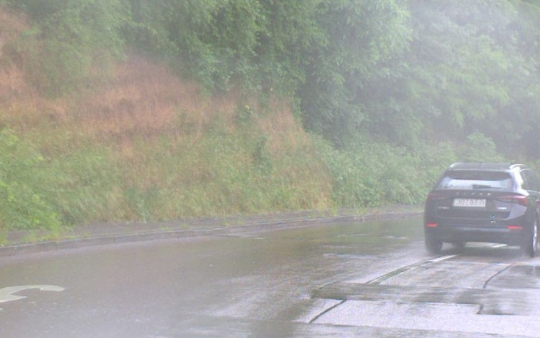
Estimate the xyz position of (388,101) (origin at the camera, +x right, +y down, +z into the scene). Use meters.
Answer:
(3.31, -1.85, 58.42)

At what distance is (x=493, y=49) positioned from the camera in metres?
64.5

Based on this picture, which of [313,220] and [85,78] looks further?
[313,220]

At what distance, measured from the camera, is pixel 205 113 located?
43.8 metres

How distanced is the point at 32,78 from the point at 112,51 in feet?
9.32

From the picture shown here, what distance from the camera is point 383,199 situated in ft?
174

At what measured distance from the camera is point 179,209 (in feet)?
131

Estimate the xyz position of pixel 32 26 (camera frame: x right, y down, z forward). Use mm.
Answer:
(-4260, -2525, 37416)

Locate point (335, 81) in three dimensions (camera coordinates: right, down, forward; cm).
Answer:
(166, -219, 5313)

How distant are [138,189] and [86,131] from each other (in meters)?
1.83

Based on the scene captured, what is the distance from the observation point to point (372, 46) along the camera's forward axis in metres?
53.1

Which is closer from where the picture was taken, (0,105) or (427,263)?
(427,263)

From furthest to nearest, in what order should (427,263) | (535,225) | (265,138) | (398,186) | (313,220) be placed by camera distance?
(398,186) → (265,138) → (313,220) → (535,225) → (427,263)

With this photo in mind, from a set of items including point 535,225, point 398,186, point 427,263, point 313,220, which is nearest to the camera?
point 427,263

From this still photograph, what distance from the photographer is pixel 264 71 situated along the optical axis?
160ft

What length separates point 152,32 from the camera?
42419 mm

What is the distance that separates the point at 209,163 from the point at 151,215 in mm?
4775

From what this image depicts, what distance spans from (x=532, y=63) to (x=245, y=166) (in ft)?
72.5

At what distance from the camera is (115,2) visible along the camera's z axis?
3984 centimetres

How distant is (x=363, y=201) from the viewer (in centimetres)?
5192

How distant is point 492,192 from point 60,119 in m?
8.28

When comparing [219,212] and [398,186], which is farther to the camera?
[398,186]

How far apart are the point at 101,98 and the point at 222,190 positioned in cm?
454
